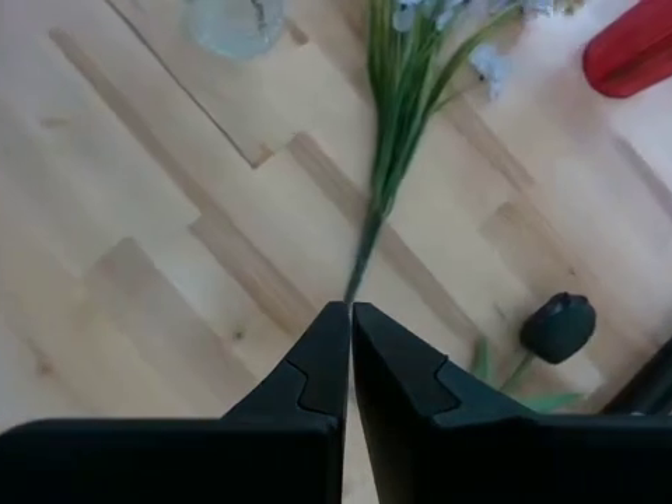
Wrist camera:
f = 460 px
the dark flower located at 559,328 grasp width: 5 centimeters.
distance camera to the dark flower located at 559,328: 28 centimeters.
